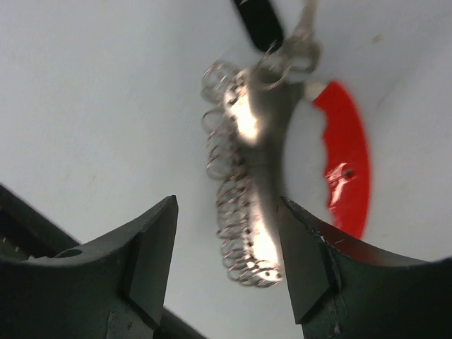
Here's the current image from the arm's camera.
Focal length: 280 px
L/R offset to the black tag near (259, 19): right: 21 millimetres
